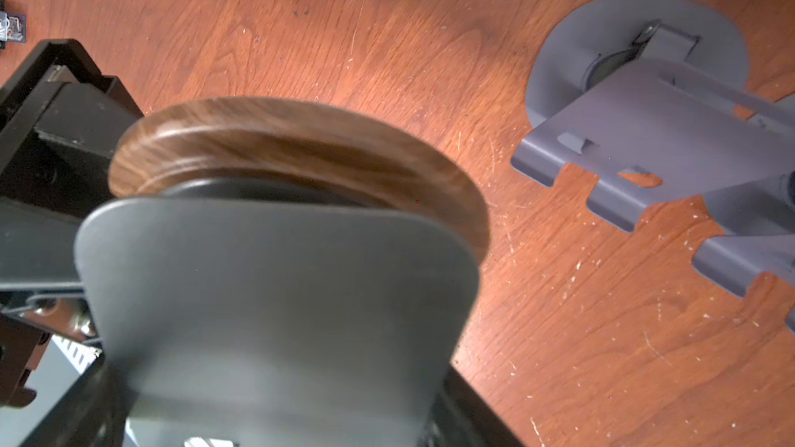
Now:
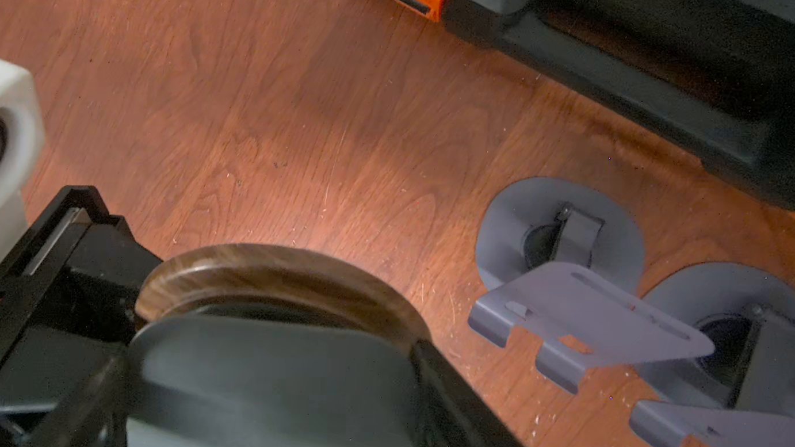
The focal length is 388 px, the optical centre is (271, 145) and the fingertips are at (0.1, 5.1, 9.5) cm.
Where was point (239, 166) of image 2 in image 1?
[256, 19]
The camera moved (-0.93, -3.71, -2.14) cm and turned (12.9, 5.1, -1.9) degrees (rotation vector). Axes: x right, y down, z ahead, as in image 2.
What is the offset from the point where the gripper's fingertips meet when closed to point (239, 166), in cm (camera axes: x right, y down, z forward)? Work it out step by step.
Same point in image 1: (256, 19)
Lens distortion: small, but non-square pixels can throw off triangulation
Depth ≈ 31.8 cm
Right of the camera = (x − centre x) × depth / focal length = (239 − 271) × 31.8 / 388 = -2.6 cm
Down from the camera = (y − centre y) × depth / focal length = (166 − 145) × 31.8 / 388 = 1.7 cm
Offset = (right, down, depth) − fingertips = (-2.6, 1.7, 31.8) − (0.1, 5.1, 9.5) = (-2.7, -3.4, 22.3) cm
Would the fingertips close on that exact spot? no
